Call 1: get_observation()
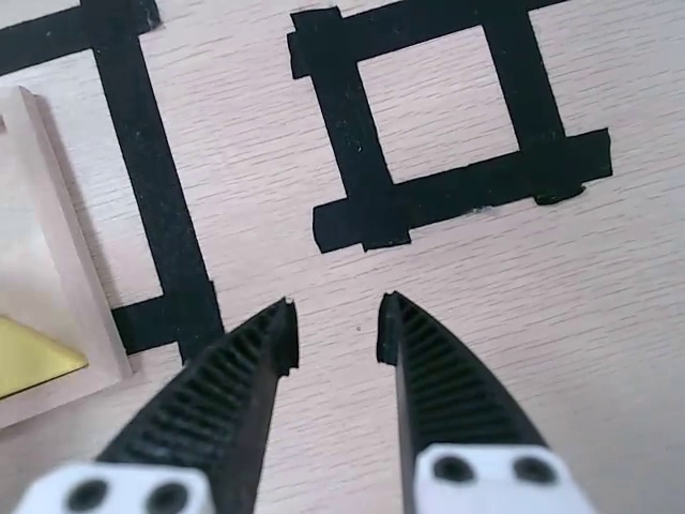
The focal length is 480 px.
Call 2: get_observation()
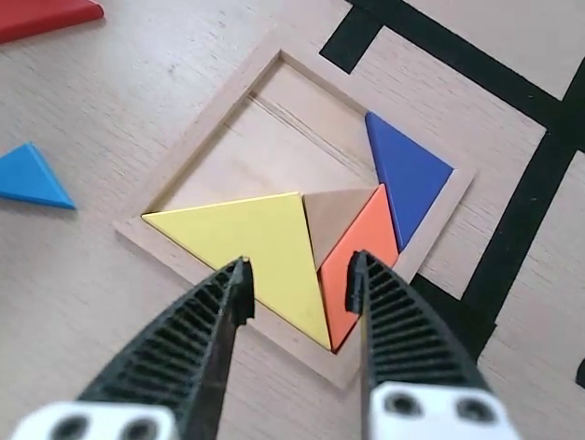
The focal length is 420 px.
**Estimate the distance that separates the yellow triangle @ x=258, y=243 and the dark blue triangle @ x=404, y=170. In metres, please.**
0.076 m

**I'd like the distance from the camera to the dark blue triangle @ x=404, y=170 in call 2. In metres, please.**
0.198 m

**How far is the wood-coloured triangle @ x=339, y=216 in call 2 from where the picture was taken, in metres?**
0.188 m

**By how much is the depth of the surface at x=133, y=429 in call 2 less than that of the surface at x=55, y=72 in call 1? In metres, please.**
0.122 m

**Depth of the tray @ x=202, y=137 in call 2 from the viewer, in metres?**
0.191 m

